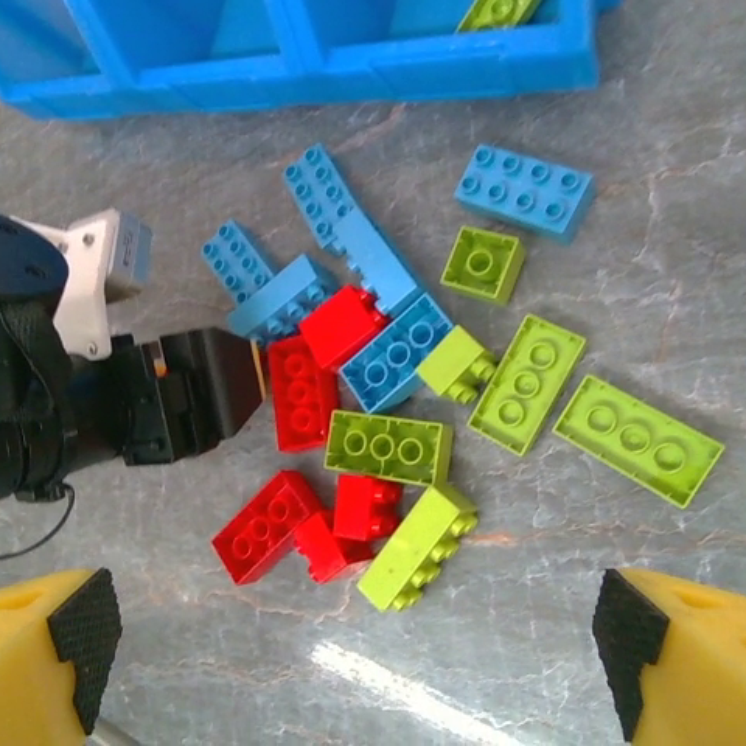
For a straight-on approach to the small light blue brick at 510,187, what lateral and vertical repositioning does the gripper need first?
Right 3.2 inches; up 0.8 inches.
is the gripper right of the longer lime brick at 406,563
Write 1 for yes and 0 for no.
0
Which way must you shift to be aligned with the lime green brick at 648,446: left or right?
Right.
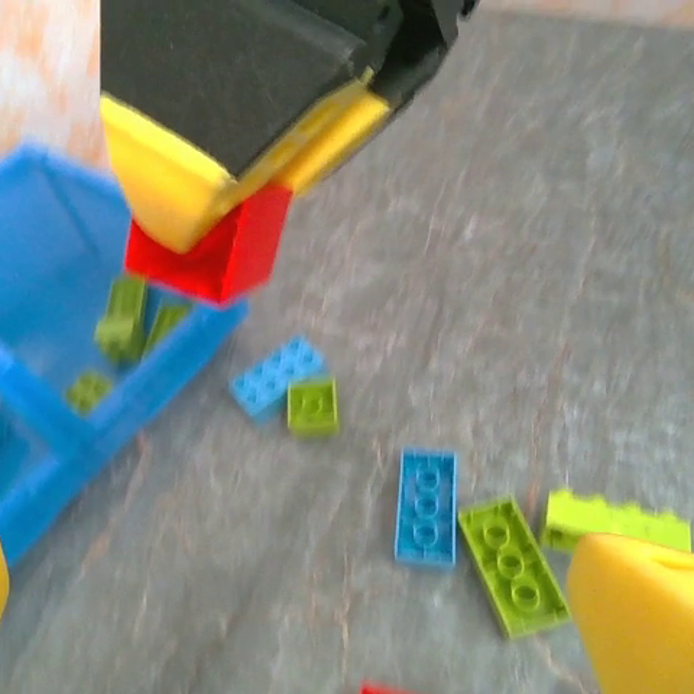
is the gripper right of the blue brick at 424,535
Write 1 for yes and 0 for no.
0
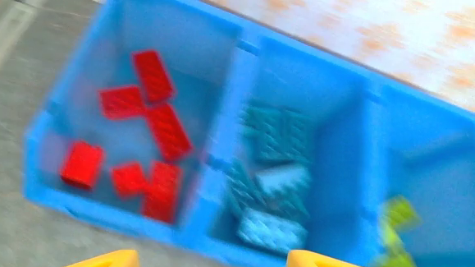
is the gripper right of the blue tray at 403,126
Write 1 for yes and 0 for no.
0
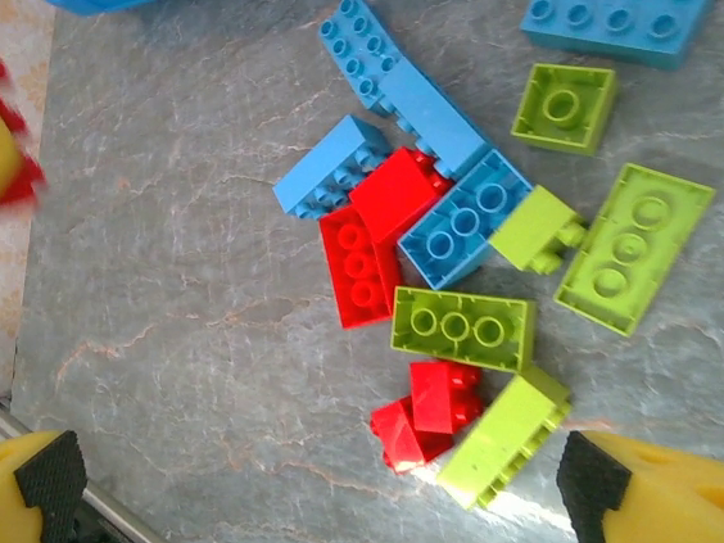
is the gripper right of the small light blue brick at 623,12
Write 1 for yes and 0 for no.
0
